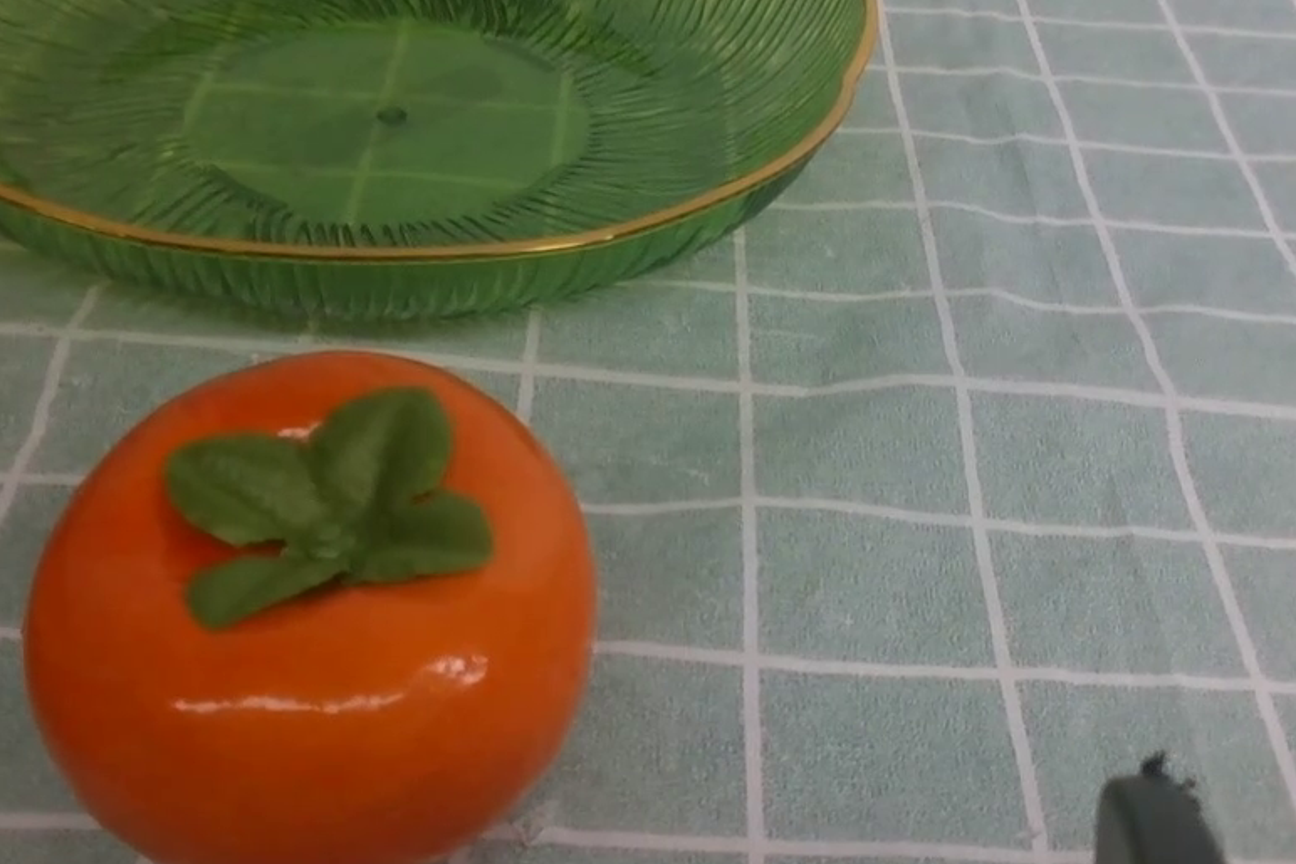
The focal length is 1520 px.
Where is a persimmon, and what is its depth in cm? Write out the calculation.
Location: (309, 628)
Opposite edges: (47, 747), (578, 504)
Size in the image = √((578 - 47)² + (747 - 504)²) = 584 px
True size ≈ 8.2 cm
Distance from the camera = focal length × true size / size in the image = 1520 × 8.2 / 584 = 21.3 cm
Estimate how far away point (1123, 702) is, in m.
0.281
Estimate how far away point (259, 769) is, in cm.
19.9
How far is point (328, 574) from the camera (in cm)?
20.7
